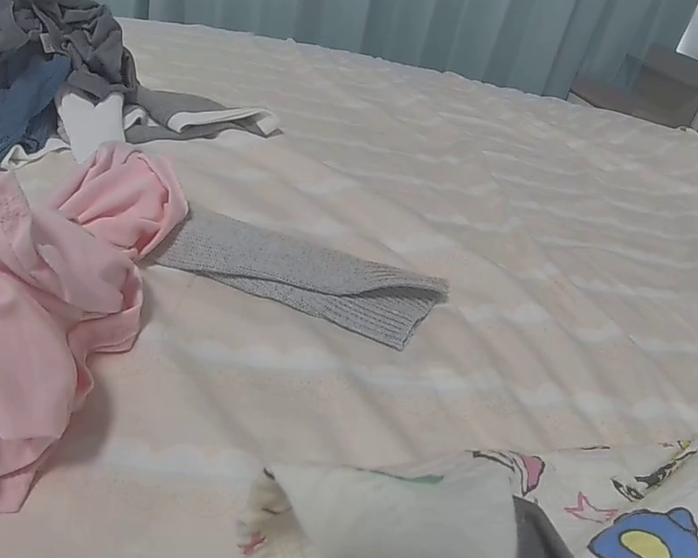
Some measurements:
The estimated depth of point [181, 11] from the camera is 49.3in.
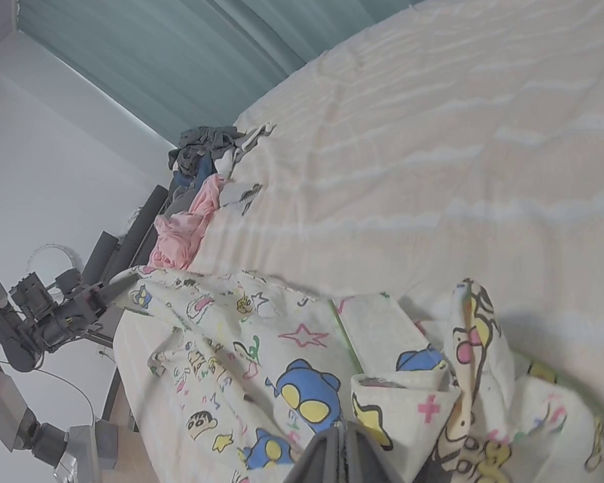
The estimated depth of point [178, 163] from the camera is 35.1in.
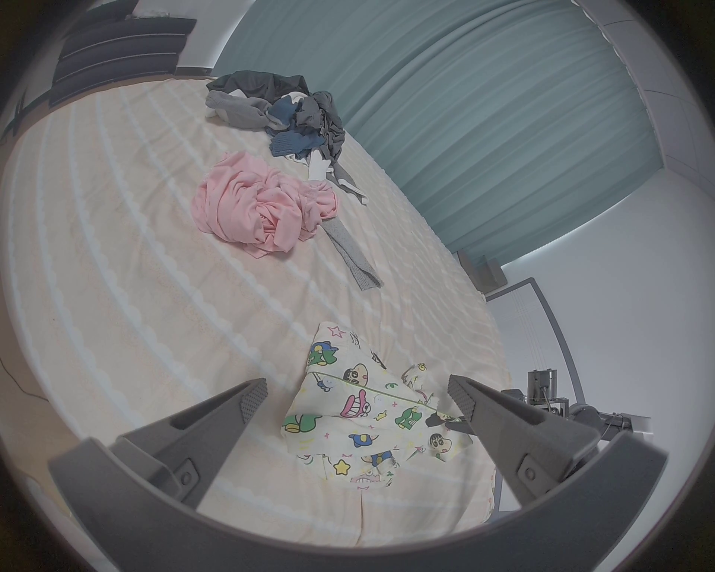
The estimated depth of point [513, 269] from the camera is 56.2in.
